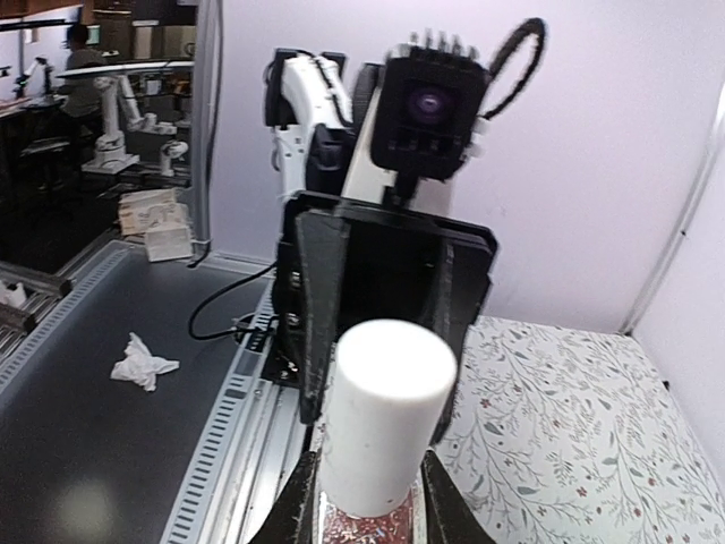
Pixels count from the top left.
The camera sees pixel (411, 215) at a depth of 17.3 centimeters.
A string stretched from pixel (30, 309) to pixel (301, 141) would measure 58.8 centimeters.
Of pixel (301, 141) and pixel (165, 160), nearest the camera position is pixel (301, 141).
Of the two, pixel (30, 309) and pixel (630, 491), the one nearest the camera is pixel (630, 491).
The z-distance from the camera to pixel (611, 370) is 65.3 centimeters.
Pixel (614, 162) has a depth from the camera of 63.0 centimeters.
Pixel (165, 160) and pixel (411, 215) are 114.2 centimeters apart.
